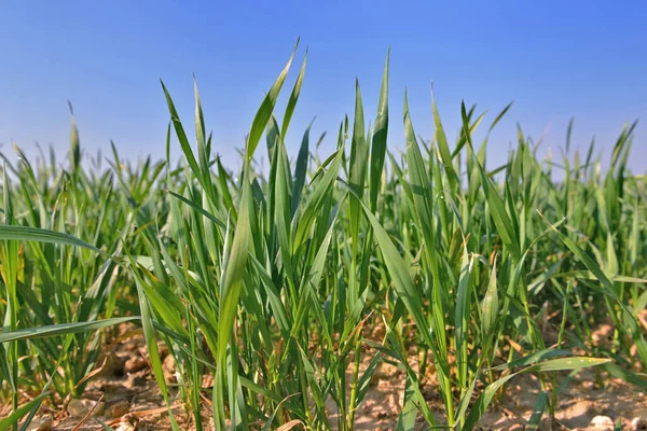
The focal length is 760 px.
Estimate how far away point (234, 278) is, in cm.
45.2
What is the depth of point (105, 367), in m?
0.744
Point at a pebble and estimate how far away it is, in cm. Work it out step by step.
Position in the image: (85, 407)
Edges: (68, 407), (105, 407)
Apparent span = 105 − 68 = 37 px
Actual span ≈ 3.2 cm
Depth = focal length × actual span / apparent span = 760 × 3.2 / 37 = 65.7 cm
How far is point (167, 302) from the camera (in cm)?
52.4
